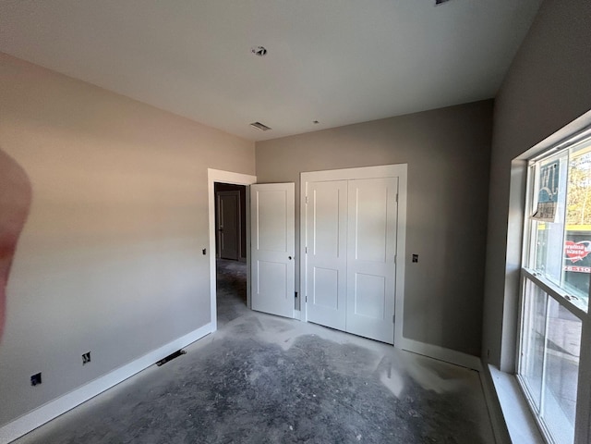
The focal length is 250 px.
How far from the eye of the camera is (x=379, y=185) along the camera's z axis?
2.88 meters

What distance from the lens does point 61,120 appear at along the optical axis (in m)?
1.90

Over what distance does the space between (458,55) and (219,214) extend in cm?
707

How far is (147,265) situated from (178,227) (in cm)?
52

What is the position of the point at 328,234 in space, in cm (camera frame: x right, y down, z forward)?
(44, 17, 327)

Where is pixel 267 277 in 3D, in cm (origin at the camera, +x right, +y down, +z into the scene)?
(-43, 84, 377)

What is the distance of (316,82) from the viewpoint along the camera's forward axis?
204cm

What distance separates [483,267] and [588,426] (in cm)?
176

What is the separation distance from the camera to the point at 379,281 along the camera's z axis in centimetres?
294

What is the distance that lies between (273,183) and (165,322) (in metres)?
2.20

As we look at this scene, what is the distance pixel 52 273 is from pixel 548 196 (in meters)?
3.39

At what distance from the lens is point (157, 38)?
59.2 inches

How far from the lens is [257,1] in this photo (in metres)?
1.23

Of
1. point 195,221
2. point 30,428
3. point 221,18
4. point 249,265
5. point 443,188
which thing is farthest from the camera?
point 249,265

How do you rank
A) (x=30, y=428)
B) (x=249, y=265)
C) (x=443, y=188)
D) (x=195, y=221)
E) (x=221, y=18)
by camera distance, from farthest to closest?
1. (x=249, y=265)
2. (x=195, y=221)
3. (x=443, y=188)
4. (x=30, y=428)
5. (x=221, y=18)

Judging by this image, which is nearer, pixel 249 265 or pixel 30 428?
pixel 30 428

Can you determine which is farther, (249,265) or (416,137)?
(249,265)

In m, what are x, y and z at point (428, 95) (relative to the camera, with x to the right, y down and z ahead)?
(1.21, -1.15, 2.25)

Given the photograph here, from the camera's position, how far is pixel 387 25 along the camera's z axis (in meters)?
1.40

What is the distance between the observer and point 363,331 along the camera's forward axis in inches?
121

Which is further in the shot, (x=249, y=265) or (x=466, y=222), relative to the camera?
(x=249, y=265)

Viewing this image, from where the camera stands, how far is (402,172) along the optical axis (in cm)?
274

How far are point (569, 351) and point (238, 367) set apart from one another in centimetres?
243
